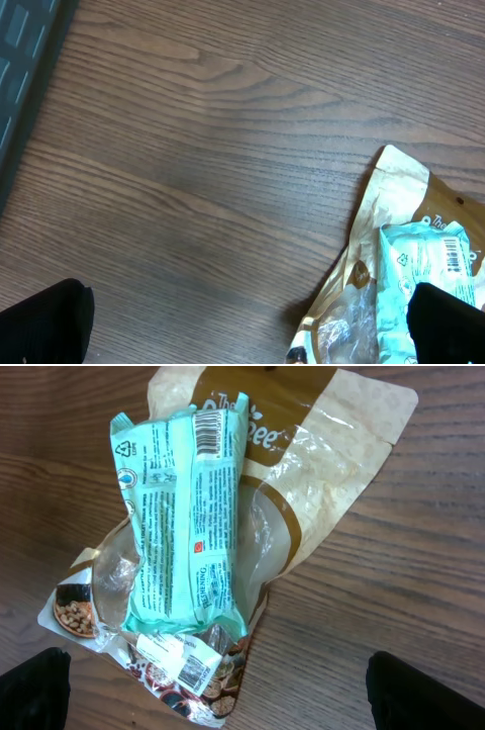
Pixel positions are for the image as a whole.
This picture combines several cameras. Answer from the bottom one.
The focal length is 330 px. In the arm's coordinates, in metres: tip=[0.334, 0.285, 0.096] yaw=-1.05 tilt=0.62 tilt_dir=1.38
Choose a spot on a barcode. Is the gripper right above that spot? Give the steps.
Barcode: at (207, 435)
Spot straight below the gripper: (313, 601)
Offset right in the picture: about -0.044 m
Offset up in the picture: about 0.088 m
Picture right, in the arm's axes = (cos(yaw), sin(yaw)) = (cos(-1.05), sin(-1.05)) = (0.498, -0.867)
Picture up, in the arm's axes = (-sin(yaw), cos(yaw)) = (0.867, 0.498)
Move = offset right * picture right + offset up * picture up = -0.044 * (0.498, -0.867) + 0.088 * (0.867, 0.498) = (0.054, 0.082) m
New position = tip + move = (0.334, 0.285) + (0.054, 0.082) = (0.388, 0.367) m
Length of the move = sqrt(0.054^2 + 0.082^2) = 0.098 m
Lined up (within 0.02 m)? 0.098 >= 0.02, so no
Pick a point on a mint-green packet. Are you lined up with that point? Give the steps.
Mint-green packet: at (180, 518)
Spot straight below the gripper: (313, 601)
Offset right in the picture: about -0.054 m
Offset up in the picture: about 0.046 m
Picture right, in the arm's axes = (cos(yaw), sin(yaw)) = (cos(-1.05), sin(-1.05)) = (0.498, -0.867)
Picture up, in the arm's axes = (-sin(yaw), cos(yaw)) = (0.867, 0.498)
Move = offset right * picture right + offset up * picture up = -0.054 * (0.498, -0.867) + 0.046 * (0.867, 0.498) = (0.013, 0.070) m
New position = tip + move = (0.334, 0.285) + (0.013, 0.070) = (0.347, 0.355) m
Length of the move = sqrt(0.013^2 + 0.070^2) = 0.071 m
Lined up (within 0.02 m)? 0.071 >= 0.02, so no
